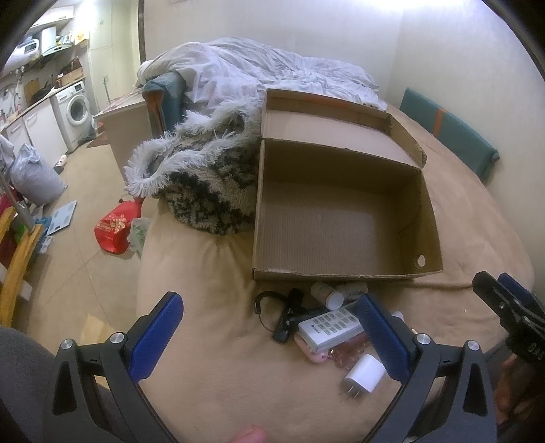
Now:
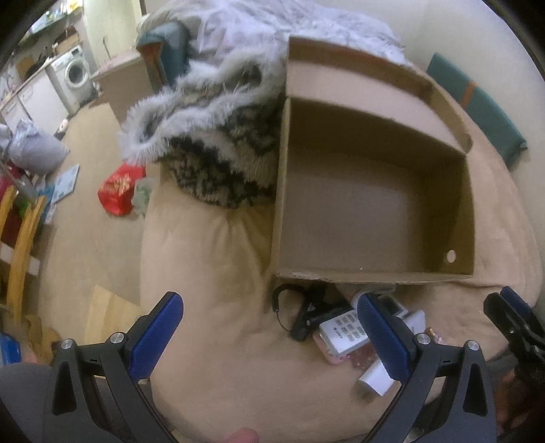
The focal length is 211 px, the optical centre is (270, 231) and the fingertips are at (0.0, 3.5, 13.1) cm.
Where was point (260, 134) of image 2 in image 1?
[243, 171]
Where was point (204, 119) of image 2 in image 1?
[198, 159]
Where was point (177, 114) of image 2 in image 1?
[176, 154]
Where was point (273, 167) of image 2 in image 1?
[254, 197]
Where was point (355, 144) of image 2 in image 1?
[322, 175]
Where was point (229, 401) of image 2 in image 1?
[217, 402]
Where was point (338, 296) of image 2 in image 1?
[314, 302]
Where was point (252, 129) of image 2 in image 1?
[236, 167]
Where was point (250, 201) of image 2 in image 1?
[235, 228]
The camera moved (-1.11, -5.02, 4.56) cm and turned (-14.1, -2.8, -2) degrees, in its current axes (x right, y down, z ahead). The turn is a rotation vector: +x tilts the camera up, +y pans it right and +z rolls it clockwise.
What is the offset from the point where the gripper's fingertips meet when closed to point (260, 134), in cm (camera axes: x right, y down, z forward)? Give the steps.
Match in image 1: (243, 171)
Lens distortion: too large to triangulate
Depth ≈ 25.4 cm
Right of the camera ≈ -1.2 cm
Down from the camera ≈ -12.7 cm
Offset = (right, down, depth) − fingertips = (-1.2, -12.7, 25.4) − (0.0, 3.5, 13.1) = (-1.2, -16.2, 12.3) cm
Between the fingers? no
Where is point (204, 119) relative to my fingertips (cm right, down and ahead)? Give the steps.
Match in image 1: (198, 159)
Lens distortion: too large to triangulate
Depth ≈ 24.7 cm
Right of the camera ≈ -8.9 cm
Down from the camera ≈ -15.1 cm
Offset = (right, down, depth) − fingertips = (-8.9, -15.1, 24.7) − (0.0, 3.5, 13.1) = (-8.9, -18.6, 11.6) cm
Between the fingers? no
